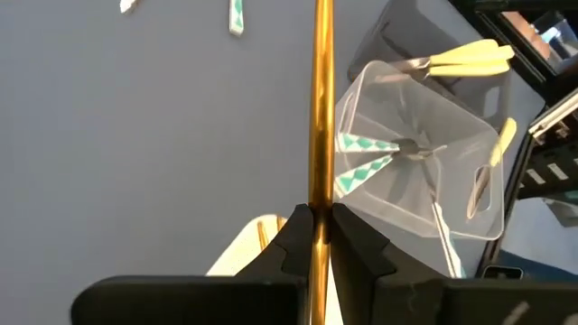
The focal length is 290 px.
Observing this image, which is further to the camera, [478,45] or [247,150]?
[478,45]

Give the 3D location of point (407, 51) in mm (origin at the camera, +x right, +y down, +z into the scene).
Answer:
(173, -170, 432)

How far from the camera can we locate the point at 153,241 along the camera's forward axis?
9.91 inches

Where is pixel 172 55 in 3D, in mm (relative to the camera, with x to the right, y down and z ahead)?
(-127, -117, 308)

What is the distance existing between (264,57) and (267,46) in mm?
18

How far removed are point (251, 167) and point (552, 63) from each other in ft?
2.123

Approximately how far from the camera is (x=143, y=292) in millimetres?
36

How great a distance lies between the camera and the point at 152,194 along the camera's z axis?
262 mm

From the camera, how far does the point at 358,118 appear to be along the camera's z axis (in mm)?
377

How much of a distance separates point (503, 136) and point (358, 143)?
35.7 cm

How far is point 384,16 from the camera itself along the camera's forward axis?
445 millimetres

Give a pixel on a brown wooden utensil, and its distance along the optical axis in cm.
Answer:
[318,107], 9.2 cm

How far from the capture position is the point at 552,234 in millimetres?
1447

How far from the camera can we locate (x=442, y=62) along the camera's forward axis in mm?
396

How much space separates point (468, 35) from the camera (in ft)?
1.777

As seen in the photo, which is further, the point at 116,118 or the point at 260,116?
the point at 260,116

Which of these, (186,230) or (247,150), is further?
(247,150)

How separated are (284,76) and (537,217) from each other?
1.689 m
